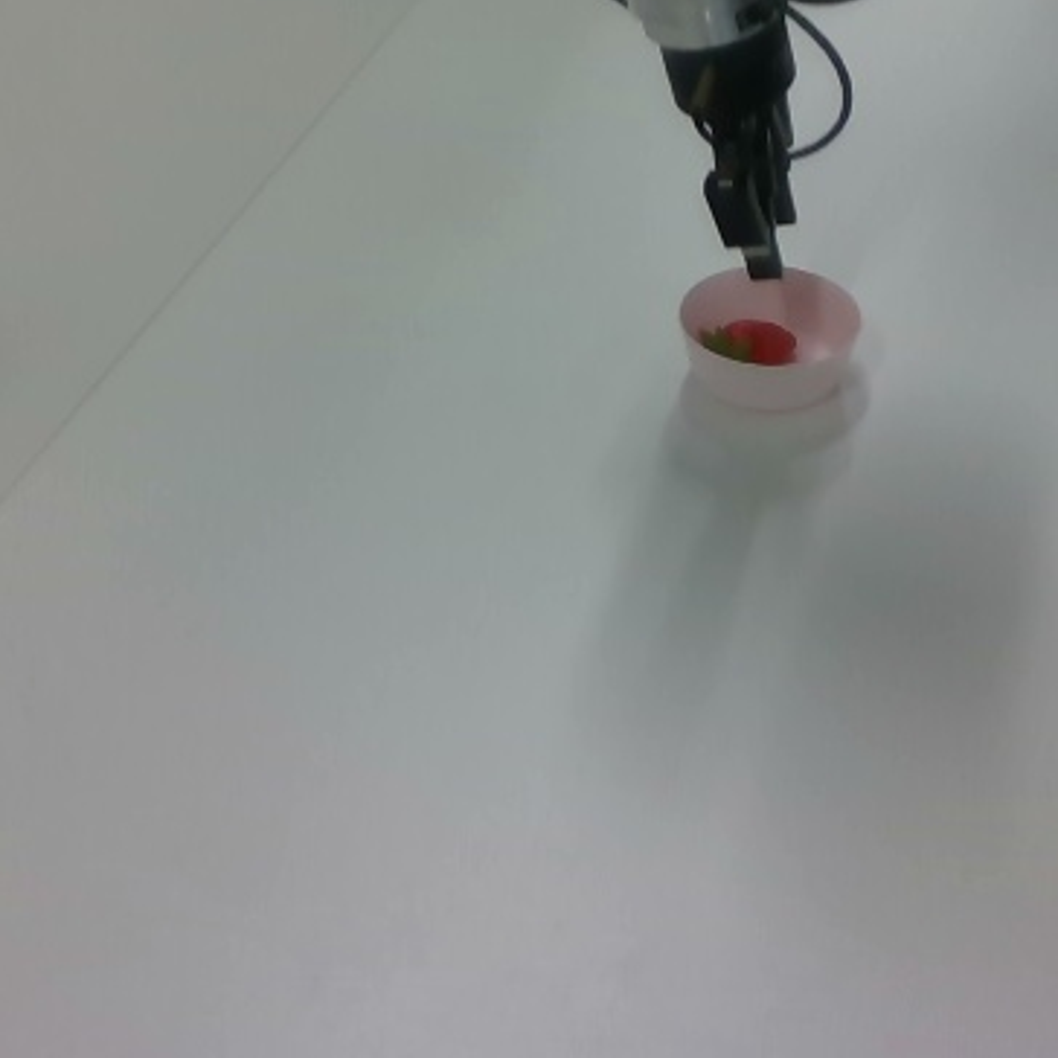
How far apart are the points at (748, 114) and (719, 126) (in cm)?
1.9
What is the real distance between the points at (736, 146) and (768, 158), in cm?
2.8
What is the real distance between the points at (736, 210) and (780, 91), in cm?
7.4
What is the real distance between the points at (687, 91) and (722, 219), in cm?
8.0
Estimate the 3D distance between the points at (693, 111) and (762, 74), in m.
0.05
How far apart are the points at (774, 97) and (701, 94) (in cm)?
4.3
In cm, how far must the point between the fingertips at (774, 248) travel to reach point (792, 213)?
2.9
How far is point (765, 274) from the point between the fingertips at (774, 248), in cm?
4.1
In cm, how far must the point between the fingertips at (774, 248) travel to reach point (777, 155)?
6.2
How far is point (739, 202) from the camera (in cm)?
105.1
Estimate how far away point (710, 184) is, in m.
1.05
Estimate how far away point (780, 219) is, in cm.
116.4
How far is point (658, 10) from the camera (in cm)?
101.5
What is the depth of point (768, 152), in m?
1.07
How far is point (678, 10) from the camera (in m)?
1.00
